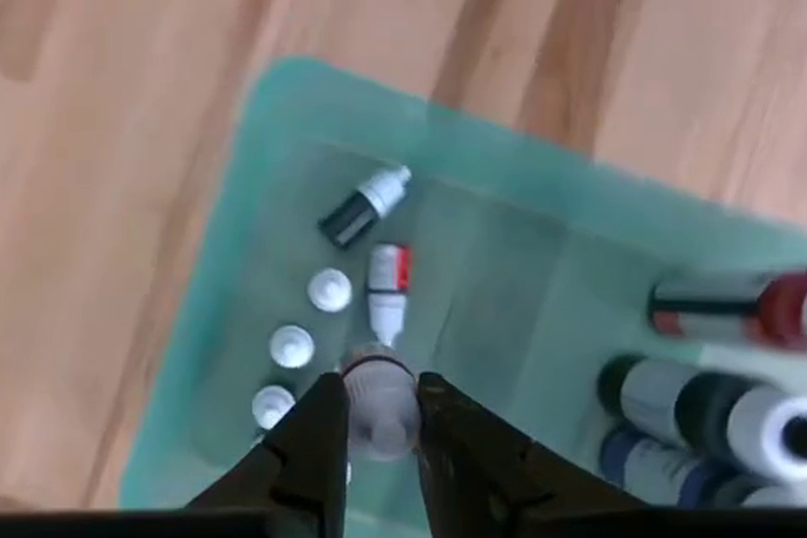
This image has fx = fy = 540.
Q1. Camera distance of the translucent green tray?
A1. 26.9 cm

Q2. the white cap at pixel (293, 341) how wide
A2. 1.8 cm

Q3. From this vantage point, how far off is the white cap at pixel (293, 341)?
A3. 22.4 cm

